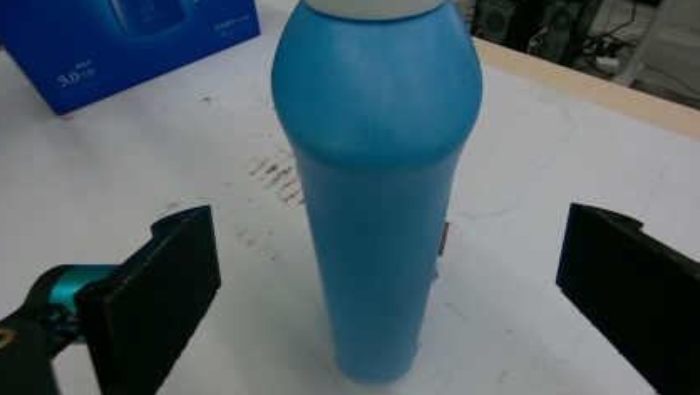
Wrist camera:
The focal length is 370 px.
Point (386, 30) — depth? [inches] Answer in a sentence. It's 2.9 in away.
Estimate the true distance between the upright blue plastic bottle at (379, 188) and point (300, 348). [inches] Answer in a sentence. I get 5.8 in.
Taking depth into account, what's the distance between point (148, 151) and point (406, 370)? [inches] Tell me briefly. approx 10.5 in
How far off is point (417, 87) from point (386, 30)? [inches] Answer in a sentence. It's about 0.5 in.
Guess how far the upright blue plastic bottle at (379, 188) is from the lens. [inches] Tell me briefly. Estimated at 3.2 in.
Would you say point (300, 348) sits under 4 in away from the camera? Return a boolean. false
